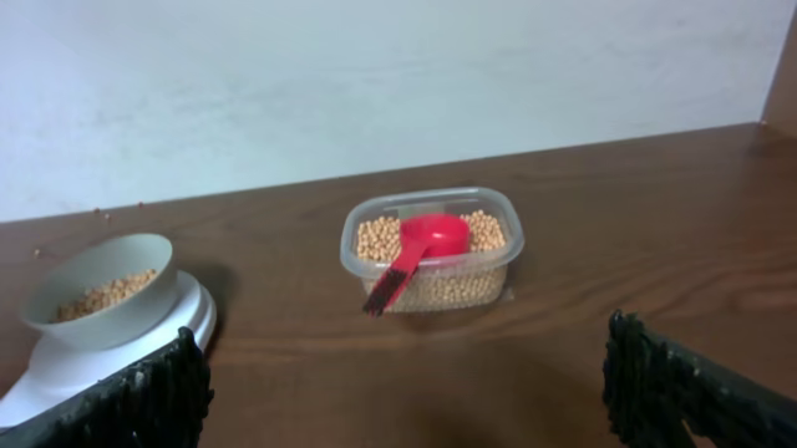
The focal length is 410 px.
Prompt: Shift the hand to face the white scale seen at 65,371: how much over and up or down? I need it in centimetres. A rough figure will do. Don't use digits.
Response: Left: twenty-seven centimetres, down: seventeen centimetres

Prompt: How far should the end effector advance along its axis to be level with the bowl seen at 131,254? I need it in centimetres. A rough figure will do. Don't use digits.
Response: Twenty-seven centimetres

Prompt: Which side would I find the red plastic scoop seen at 438,225 on relative to my fingers, left or right?
Response: Right

Prompt: State whether the bowl seen at 131,254 appears left or right of the gripper.
Response: Left

